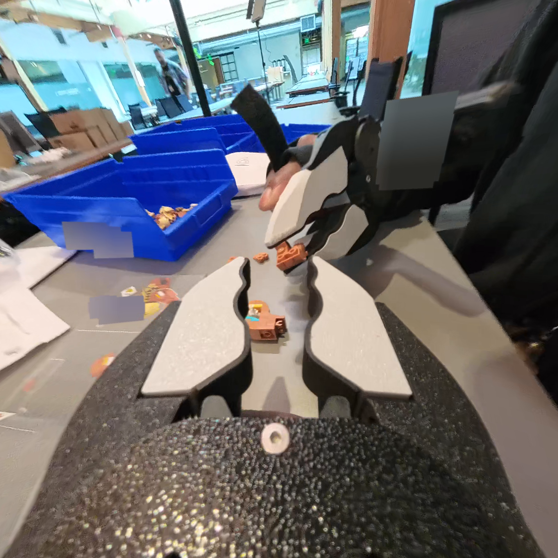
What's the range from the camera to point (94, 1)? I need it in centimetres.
453.3 cm

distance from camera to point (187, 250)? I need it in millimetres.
367 mm

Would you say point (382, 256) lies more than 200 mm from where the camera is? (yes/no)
Yes

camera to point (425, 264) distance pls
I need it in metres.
0.271 m

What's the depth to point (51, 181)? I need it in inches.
16.0 in

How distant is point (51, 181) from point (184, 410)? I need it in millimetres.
548 mm

